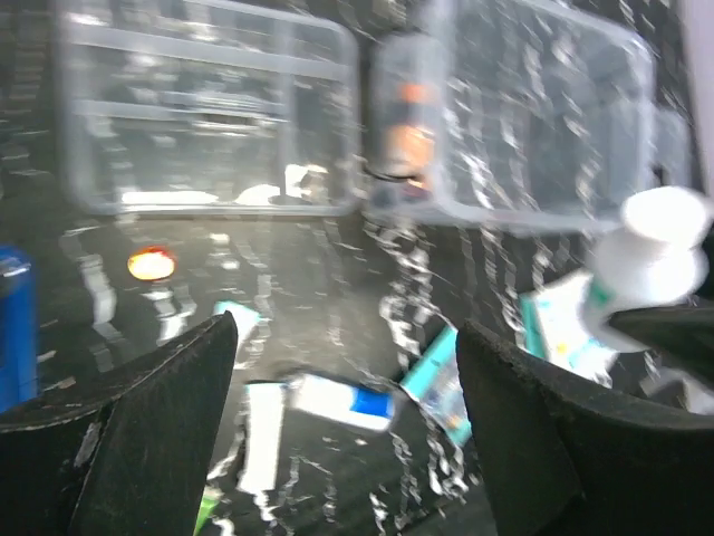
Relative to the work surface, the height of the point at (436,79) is 11.7 centimeters.
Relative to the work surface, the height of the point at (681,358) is 22.5 centimeters.
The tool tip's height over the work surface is 21.6 centimeters.
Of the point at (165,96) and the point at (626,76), the point at (165,96) is lower.
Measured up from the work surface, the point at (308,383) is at 2.4 centimeters.
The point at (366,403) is 3.1 centimeters above the work surface.
